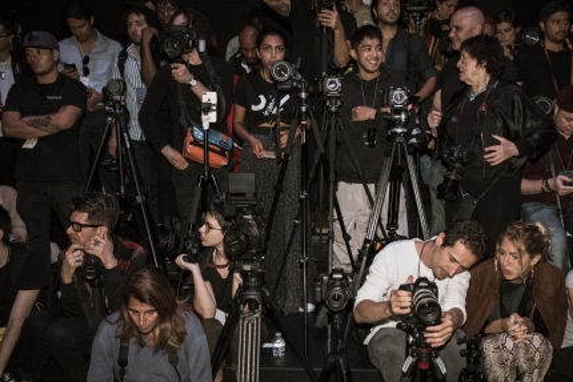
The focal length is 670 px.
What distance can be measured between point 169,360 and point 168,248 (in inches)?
35.2

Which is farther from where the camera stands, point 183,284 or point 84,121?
point 84,121

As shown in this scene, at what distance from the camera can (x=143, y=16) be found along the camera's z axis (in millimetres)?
5499

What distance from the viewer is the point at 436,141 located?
4380 mm

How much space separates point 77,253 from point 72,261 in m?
0.05

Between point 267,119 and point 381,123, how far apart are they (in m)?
0.88

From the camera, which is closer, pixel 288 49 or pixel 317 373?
pixel 317 373

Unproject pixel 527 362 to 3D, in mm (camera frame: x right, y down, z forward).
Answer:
(1252, 896, 3419)

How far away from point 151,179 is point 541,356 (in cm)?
331

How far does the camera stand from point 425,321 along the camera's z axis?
2686 mm

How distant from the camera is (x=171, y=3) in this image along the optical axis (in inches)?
219

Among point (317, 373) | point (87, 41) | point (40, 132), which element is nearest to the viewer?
point (317, 373)

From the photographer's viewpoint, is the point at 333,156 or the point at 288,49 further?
the point at 288,49

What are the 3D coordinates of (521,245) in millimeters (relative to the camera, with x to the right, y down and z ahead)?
(1262, 294, 3525)

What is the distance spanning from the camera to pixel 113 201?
399 cm

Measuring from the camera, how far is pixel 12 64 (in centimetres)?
561

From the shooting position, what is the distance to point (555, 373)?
152 inches

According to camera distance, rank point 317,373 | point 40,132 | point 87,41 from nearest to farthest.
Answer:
point 317,373
point 40,132
point 87,41

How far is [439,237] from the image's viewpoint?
3.41m

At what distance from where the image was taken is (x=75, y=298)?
157 inches

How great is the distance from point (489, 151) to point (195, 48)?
2.09 metres

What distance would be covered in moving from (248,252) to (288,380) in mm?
1195

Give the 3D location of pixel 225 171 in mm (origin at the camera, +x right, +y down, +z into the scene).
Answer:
(-425, -141, 4782)
